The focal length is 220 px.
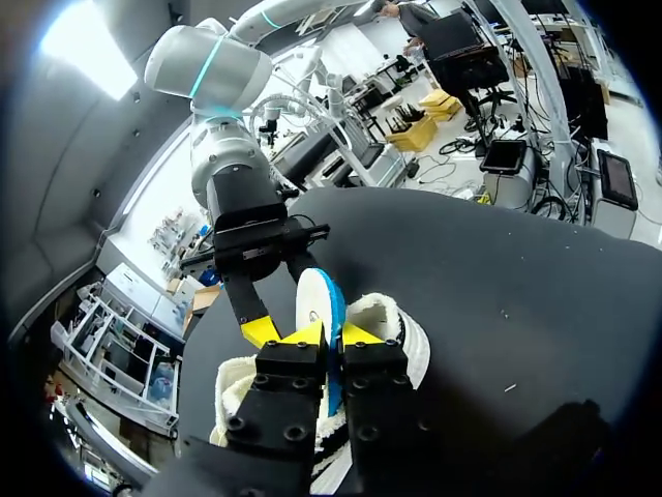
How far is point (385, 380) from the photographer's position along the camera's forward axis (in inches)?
2.67

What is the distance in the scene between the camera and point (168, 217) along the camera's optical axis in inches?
139.56

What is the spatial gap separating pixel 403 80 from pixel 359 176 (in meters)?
4.928

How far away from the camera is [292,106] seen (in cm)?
115.8

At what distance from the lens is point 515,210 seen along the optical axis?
0.502 ft

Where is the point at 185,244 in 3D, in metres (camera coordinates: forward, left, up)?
(3.795, 3.054, -0.033)

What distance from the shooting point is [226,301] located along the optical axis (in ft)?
1.663

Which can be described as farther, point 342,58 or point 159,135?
point 342,58

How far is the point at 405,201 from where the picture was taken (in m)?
0.280

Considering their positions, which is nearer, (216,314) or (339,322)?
(339,322)

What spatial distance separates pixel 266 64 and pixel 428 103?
254.3 centimetres

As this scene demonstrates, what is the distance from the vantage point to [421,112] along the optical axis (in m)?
1.849

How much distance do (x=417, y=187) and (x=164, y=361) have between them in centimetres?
385.5

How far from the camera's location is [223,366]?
0.115m

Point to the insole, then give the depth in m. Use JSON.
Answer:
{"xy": [316, 300], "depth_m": 0.115}

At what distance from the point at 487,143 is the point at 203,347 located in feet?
6.416

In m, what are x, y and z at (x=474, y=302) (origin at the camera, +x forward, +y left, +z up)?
(0.140, -0.109, -0.046)

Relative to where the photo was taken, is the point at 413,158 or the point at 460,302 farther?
the point at 413,158
